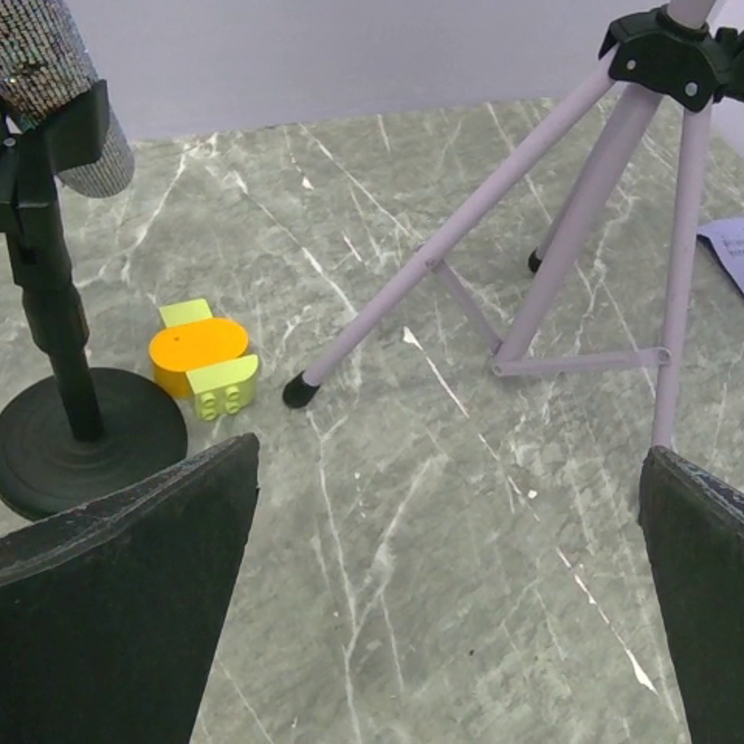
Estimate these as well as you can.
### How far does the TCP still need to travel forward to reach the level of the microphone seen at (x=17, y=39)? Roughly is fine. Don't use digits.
Six inches.

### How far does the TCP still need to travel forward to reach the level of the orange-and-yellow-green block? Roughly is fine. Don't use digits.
Eight inches.

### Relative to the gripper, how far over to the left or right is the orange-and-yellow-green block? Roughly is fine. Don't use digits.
Left seven inches.

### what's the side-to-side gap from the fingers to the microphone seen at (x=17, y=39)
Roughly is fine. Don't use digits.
Left six inches.

